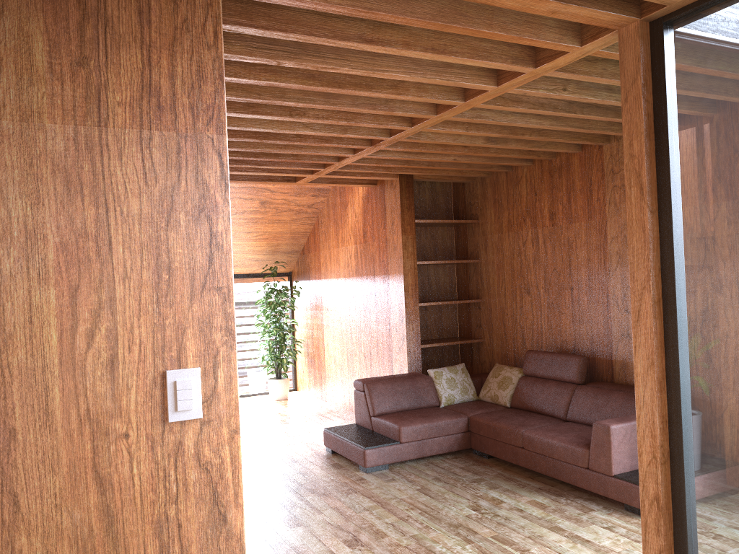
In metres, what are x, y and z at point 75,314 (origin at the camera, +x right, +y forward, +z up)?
(-0.70, 1.47, -0.08)

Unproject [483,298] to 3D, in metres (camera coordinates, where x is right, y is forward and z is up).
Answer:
(0.98, 6.07, -0.17)

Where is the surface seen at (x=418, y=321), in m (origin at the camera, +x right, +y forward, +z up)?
(0.35, 5.77, -0.37)

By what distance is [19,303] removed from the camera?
1.42m

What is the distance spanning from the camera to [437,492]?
4109 millimetres

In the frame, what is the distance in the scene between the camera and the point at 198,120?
1607 mm

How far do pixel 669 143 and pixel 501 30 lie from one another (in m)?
0.76

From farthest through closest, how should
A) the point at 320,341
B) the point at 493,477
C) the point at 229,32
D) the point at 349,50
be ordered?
the point at 320,341 > the point at 493,477 > the point at 349,50 > the point at 229,32

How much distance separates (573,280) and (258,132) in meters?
2.66

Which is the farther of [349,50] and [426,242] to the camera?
[426,242]

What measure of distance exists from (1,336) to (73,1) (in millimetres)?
785

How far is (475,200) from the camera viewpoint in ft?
20.1

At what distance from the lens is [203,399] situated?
160cm

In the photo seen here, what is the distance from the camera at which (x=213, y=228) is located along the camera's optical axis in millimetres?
1618

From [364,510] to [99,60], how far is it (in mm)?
3064

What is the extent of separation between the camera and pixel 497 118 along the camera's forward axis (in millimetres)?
3829

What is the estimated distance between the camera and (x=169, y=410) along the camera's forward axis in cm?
155

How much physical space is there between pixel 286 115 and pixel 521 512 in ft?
8.58

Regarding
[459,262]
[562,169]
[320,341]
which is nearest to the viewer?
[562,169]

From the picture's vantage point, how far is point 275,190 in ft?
22.4

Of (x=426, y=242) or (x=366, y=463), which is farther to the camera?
(x=426, y=242)

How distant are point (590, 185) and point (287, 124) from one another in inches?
93.4

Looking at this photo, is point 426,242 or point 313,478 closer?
point 313,478
